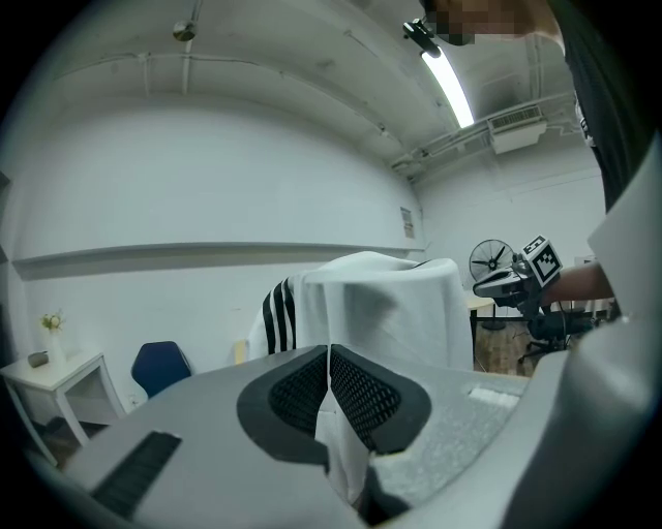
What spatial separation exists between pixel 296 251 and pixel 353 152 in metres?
1.722

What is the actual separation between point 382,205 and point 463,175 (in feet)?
6.482

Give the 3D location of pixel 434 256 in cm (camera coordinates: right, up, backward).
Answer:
(215.2, 15.7, -292.7)

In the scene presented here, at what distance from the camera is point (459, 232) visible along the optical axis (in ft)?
8.150

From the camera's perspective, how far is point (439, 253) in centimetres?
285.0

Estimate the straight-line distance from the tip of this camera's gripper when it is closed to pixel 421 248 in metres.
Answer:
3.375

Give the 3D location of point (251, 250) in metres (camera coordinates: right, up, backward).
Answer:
(-0.663, 0.113, -1.206)

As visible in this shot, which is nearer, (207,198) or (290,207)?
(207,198)

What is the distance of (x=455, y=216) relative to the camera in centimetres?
250.9

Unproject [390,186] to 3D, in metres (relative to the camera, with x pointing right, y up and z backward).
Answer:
(1.009, 1.350, -2.449)

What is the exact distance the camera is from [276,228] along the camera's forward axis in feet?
4.087

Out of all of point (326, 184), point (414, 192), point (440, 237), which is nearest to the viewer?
point (326, 184)

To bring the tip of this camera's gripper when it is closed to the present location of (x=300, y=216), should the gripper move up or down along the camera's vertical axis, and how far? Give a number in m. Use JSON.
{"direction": "up", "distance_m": 0.495}

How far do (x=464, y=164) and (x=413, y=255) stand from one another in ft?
7.034

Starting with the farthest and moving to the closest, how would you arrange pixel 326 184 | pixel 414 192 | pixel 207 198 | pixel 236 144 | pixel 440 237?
pixel 414 192 → pixel 440 237 → pixel 326 184 → pixel 236 144 → pixel 207 198

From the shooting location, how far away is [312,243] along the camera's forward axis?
4.744 feet

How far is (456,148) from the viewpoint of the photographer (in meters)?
2.094

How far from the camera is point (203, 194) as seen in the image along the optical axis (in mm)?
908

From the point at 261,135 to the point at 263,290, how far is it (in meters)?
1.487

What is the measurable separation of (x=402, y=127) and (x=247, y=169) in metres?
2.381

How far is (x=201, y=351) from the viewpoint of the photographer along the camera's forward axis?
890mm

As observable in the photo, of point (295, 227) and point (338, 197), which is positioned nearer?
point (295, 227)

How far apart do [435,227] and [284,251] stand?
119.97 inches

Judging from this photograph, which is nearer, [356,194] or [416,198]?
[356,194]

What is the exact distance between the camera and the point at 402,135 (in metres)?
2.012

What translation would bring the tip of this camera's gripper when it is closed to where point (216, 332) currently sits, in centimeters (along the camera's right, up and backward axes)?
(-89.4, -47.1, -87.6)

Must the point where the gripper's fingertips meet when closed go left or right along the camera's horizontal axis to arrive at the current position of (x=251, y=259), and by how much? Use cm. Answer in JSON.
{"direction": "left", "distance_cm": 66.9}
